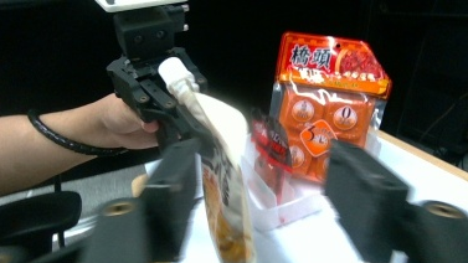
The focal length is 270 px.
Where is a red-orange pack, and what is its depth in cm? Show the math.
Location: (332, 89)
Edges: (318, 179), (339, 37)
Apparent span = sqrt((339 - 318)^2 + (179 - 37)^2) = 144 px
Physical span ≈ 23.9 cm
Distance from the camera = focal length * physical span / apparent span = 270 * 23.9 / 144 = 44.8 cm
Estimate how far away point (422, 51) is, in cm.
135.5
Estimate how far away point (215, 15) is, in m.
1.096
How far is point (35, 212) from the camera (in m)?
0.416
